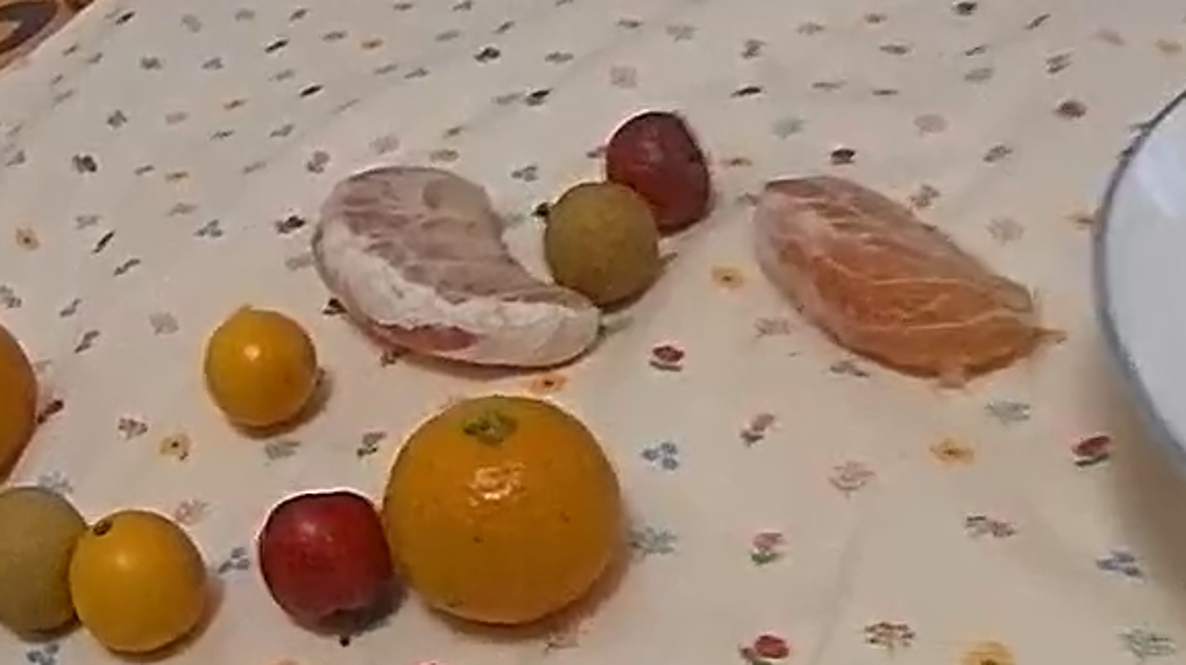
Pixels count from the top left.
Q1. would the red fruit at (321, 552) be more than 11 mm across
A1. Yes.

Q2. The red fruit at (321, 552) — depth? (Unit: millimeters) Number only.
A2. 258

